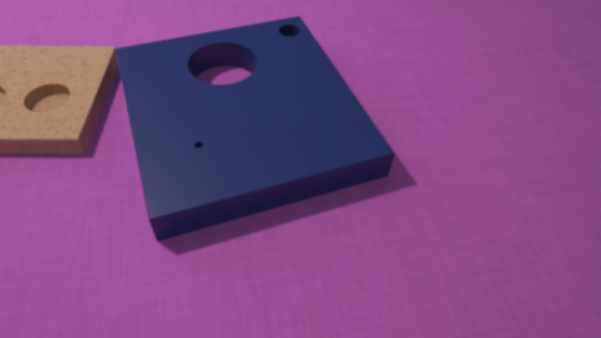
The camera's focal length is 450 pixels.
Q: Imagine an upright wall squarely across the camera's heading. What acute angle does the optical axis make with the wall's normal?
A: roughly 50°
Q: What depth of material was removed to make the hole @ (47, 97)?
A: roughly 0.3 inches
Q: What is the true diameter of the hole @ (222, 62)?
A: roughly 1.8 inches
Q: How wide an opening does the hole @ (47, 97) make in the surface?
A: roughly 1.1 inches
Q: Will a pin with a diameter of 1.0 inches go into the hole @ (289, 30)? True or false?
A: false
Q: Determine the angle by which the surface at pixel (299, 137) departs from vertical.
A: roughly 90°
